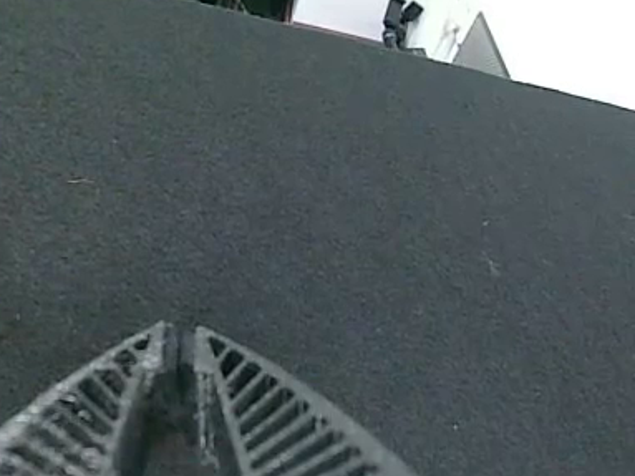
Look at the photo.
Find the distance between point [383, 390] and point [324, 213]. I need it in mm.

94 mm

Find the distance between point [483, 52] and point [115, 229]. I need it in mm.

1244 mm

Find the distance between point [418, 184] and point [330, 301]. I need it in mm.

103 mm

